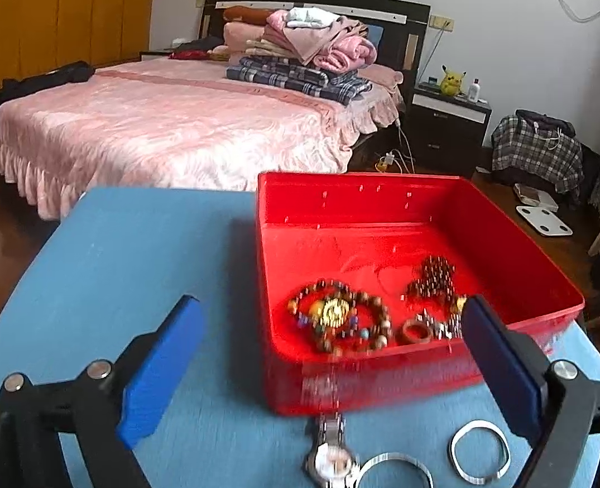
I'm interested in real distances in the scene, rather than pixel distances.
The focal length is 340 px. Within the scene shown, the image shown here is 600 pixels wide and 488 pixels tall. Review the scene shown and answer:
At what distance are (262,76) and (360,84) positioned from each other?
1.368ft

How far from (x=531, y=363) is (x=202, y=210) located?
0.375 metres

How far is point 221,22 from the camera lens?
244.9 centimetres

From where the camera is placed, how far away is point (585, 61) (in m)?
1.415

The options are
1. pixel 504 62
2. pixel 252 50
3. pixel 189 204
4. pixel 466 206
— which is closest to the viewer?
pixel 466 206

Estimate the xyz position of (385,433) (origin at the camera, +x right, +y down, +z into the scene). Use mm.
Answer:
(52, 123, 192)

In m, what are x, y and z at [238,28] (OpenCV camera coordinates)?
(-0.351, -1.118, 1.530)

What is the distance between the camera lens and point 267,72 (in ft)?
4.271

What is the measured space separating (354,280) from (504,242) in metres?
0.158

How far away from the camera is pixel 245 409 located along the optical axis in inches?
7.93

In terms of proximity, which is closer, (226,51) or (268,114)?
(268,114)

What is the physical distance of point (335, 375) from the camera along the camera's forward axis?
172mm

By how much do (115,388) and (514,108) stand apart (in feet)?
8.169

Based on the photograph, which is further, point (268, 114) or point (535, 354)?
point (268, 114)

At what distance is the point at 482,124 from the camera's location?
5.494 ft

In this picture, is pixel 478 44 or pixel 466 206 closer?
pixel 466 206

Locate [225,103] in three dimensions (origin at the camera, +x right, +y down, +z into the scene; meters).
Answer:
(-0.245, -0.439, 1.006)

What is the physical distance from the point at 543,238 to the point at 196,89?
170.4 centimetres

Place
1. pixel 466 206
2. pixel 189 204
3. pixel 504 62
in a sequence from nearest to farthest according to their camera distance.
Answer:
pixel 466 206 < pixel 189 204 < pixel 504 62

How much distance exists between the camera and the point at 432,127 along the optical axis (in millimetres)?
1817

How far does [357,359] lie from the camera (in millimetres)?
166

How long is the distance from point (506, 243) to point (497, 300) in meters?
0.058

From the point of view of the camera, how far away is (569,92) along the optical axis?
1.590 metres
